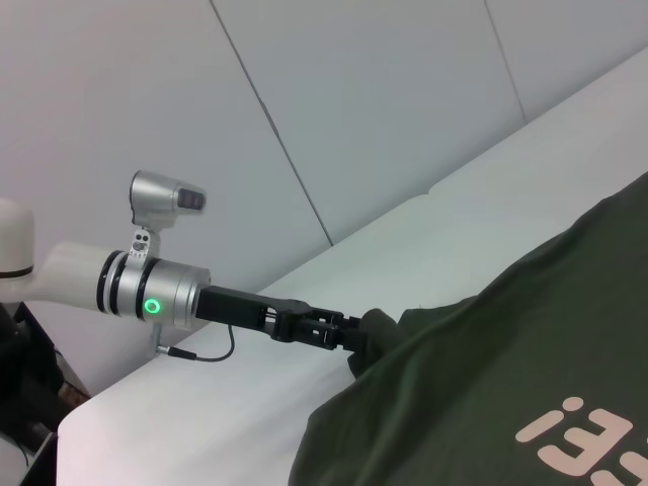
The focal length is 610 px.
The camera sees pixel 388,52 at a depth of 35.8 inches.
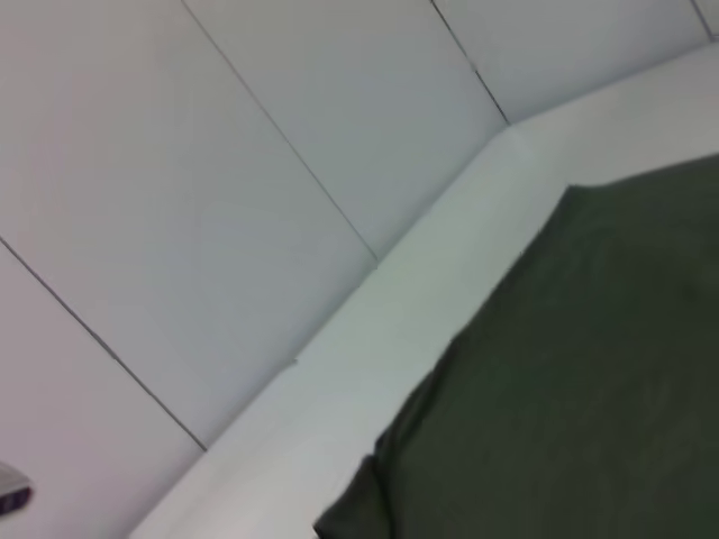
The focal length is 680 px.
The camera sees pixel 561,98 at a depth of 43.7 inches.
